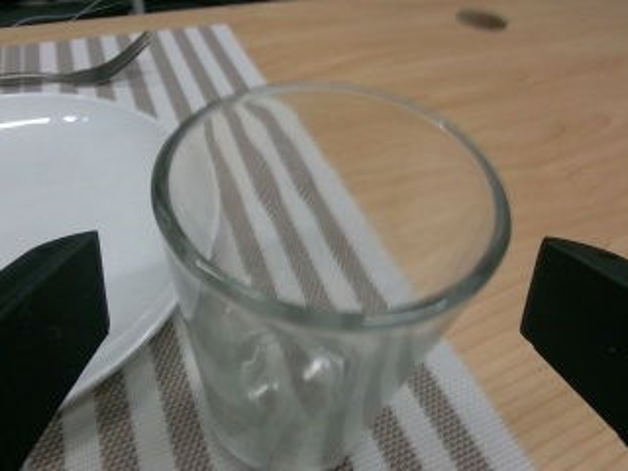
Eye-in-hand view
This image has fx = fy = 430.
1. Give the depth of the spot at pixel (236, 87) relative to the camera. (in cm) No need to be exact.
30
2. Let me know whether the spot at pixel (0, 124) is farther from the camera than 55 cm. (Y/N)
N
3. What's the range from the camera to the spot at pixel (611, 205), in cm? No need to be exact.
26
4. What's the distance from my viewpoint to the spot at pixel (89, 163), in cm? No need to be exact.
22
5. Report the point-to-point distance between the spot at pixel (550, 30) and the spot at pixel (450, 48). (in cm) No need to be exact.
12
